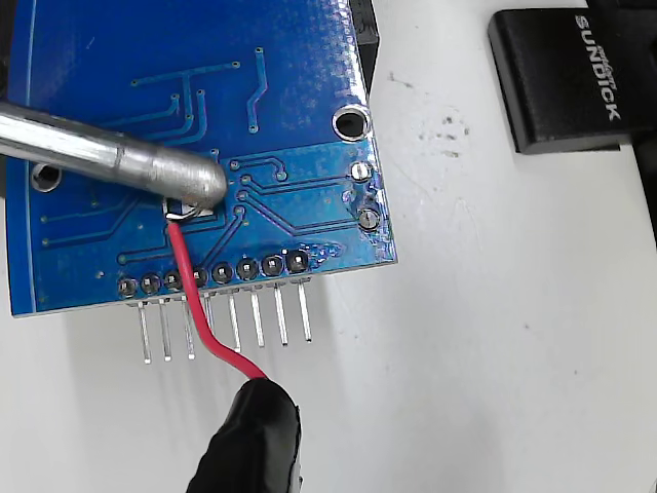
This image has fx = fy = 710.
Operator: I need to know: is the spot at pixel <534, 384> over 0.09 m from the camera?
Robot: yes
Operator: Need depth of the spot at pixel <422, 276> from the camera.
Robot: 22.5 cm, roughly.
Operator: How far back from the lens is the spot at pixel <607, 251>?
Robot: Looks like 22.9 cm.
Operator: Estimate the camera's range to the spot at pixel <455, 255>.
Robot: About 22.6 cm.
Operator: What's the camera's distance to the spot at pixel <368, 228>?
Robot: The spot at pixel <368, 228> sits about 14.8 cm away.
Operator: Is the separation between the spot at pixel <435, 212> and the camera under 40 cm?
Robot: yes
